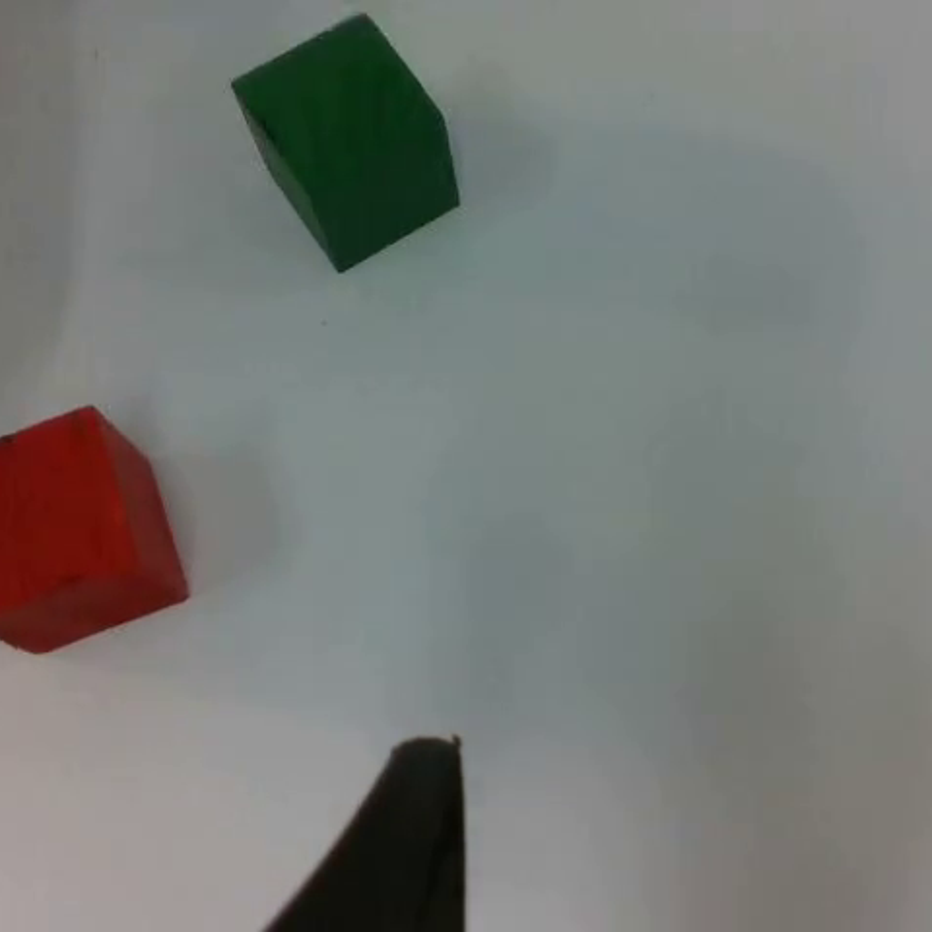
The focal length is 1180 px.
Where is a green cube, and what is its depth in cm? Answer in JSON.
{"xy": [346, 142], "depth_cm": 36.0}
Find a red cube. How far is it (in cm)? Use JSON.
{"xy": [51, 527], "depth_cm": 32.8}
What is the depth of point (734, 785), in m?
0.345
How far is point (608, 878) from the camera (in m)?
0.339
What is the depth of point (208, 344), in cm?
39.7
